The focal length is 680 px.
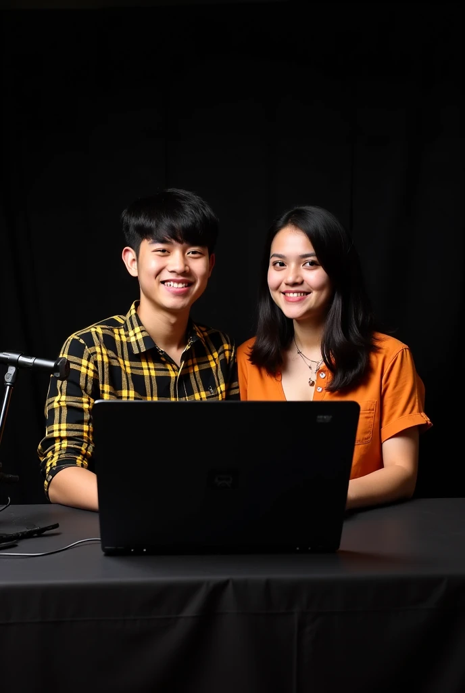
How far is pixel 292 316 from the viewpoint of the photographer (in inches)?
78.2

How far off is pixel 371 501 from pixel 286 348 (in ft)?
2.36

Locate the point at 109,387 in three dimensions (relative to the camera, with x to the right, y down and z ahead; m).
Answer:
(-0.33, 0.11, 1.84)

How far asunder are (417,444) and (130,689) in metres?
1.12

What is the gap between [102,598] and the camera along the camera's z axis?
3.28 feet

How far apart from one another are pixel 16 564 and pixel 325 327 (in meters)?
1.19

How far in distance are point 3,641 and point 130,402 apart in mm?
393

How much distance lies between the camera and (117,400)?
3.35 ft

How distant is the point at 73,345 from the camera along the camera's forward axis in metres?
1.83

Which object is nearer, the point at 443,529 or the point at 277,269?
the point at 443,529

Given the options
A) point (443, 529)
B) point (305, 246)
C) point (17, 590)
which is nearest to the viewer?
point (17, 590)

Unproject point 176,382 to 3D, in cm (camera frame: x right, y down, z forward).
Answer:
(-16, 10, 194)

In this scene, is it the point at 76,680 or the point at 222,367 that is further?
the point at 222,367

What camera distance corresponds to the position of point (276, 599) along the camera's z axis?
1.02 metres

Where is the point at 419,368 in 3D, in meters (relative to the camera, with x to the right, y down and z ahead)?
(0.78, 0.09, 2.83)

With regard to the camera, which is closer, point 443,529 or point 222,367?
point 443,529

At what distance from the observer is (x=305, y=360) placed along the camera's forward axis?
2.07m

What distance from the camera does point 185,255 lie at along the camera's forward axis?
1904 mm

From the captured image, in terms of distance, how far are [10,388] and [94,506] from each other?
13.0 inches

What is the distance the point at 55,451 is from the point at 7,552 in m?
0.52

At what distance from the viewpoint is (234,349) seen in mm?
2133

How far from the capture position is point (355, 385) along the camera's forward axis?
76.5 inches

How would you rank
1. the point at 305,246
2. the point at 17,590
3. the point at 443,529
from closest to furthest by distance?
the point at 17,590
the point at 443,529
the point at 305,246
